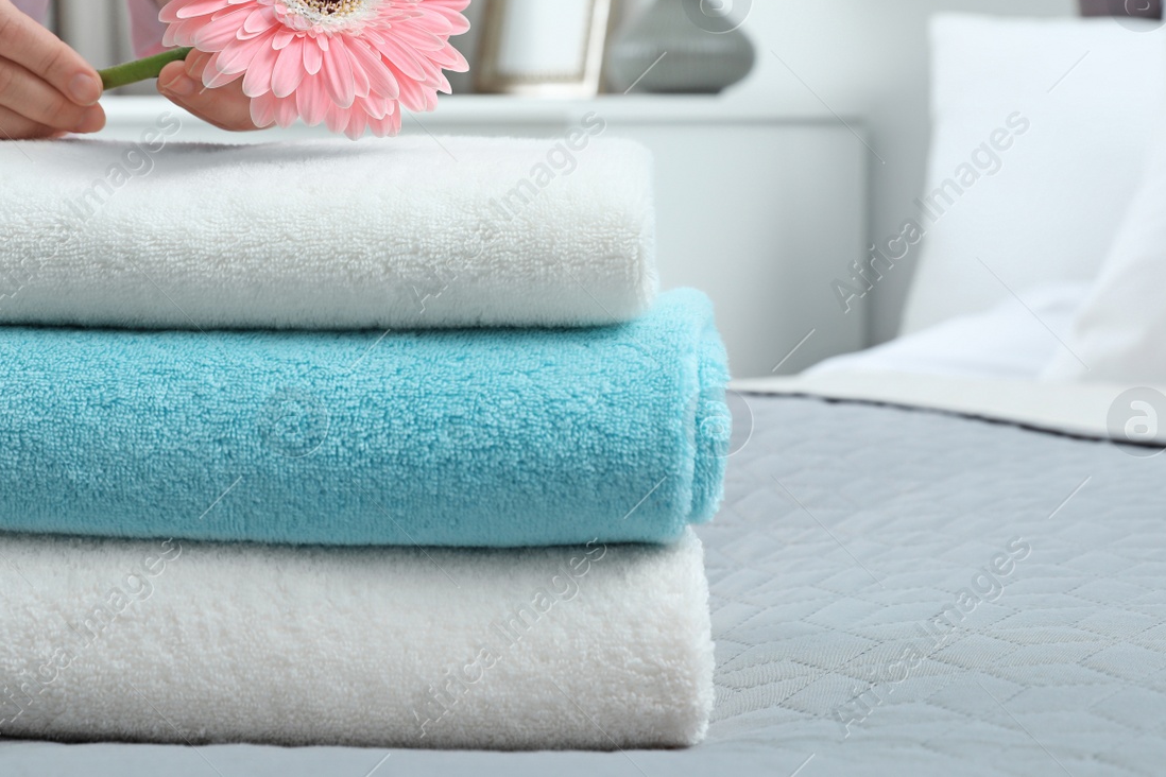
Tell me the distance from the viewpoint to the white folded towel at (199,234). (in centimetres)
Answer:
85.1cm
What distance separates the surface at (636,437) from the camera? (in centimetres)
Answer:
82.7cm
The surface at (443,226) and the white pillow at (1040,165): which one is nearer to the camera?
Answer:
the surface at (443,226)
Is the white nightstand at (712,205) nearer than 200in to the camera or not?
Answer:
yes
